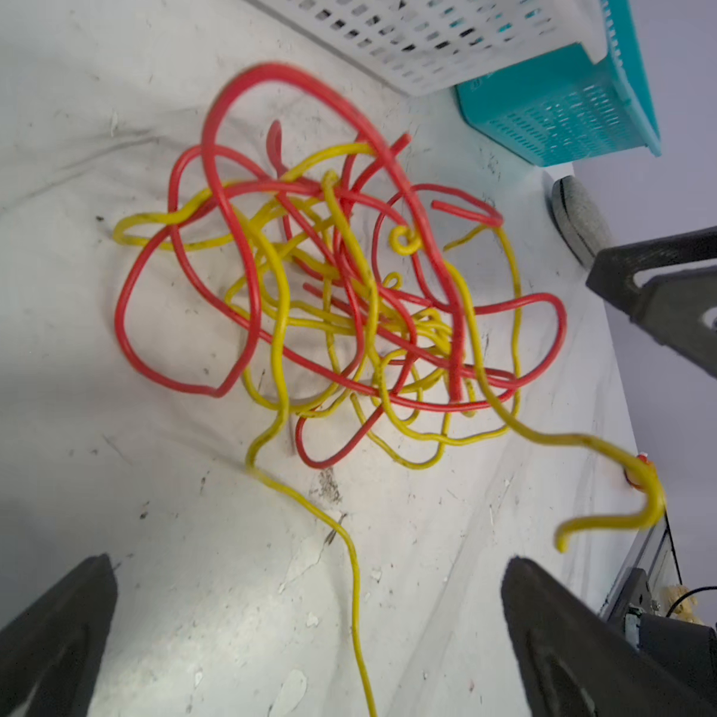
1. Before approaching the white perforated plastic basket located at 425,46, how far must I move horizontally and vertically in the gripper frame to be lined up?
Shift 0.063 m right and 0.128 m up.
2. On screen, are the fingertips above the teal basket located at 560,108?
No.
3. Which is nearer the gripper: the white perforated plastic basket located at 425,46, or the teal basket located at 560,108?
It's the white perforated plastic basket that's closer.
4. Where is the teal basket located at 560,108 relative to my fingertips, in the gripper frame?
Move 0.196 m right, 0.106 m up and 0.295 m forward.
